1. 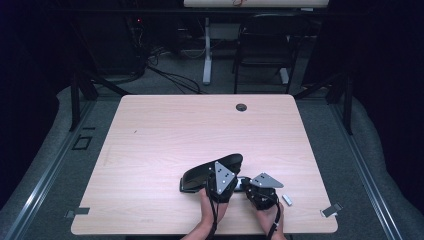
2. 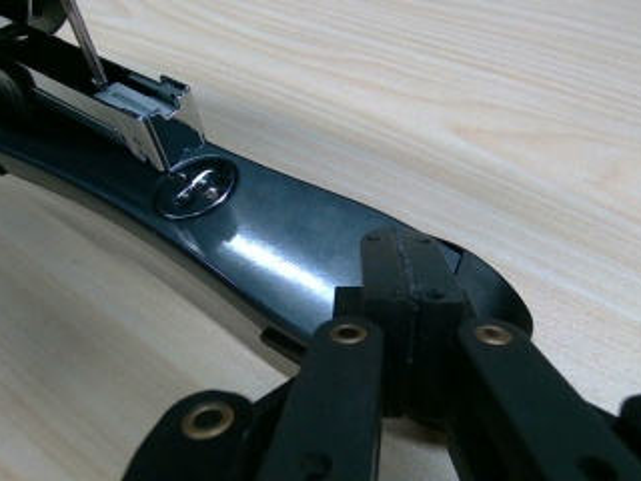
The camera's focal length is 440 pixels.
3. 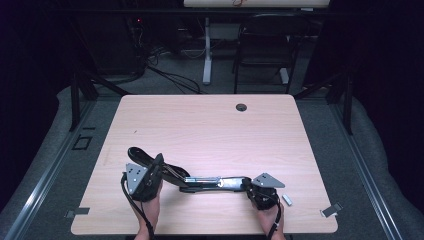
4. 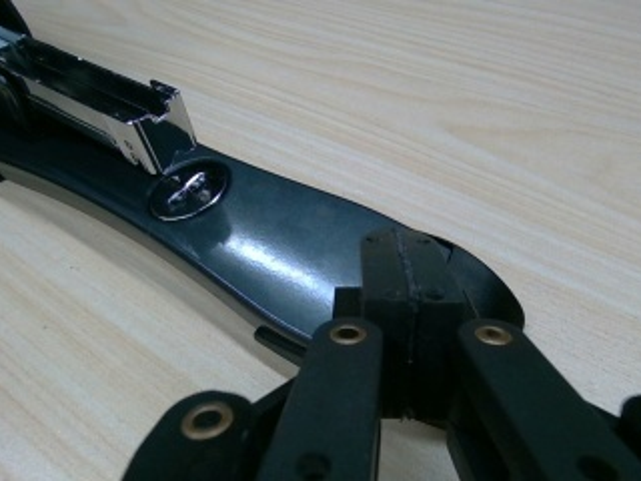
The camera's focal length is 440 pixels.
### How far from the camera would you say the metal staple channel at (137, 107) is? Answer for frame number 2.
From where the picture was taken, the metal staple channel at (137, 107) is about 12.4 centimeters away.

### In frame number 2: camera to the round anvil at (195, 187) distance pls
In camera coordinates, the round anvil at (195, 187) has a depth of 13.5 centimeters.

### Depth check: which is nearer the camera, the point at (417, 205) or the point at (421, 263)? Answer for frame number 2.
Checking the point at (417, 205) against the point at (421, 263), the one with less depth is the point at (421, 263).

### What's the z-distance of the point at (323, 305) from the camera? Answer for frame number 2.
From the lens, the point at (323, 305) is about 9.3 centimeters away.

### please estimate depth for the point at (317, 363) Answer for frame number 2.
In camera coordinates, the point at (317, 363) has a depth of 6.5 centimeters.

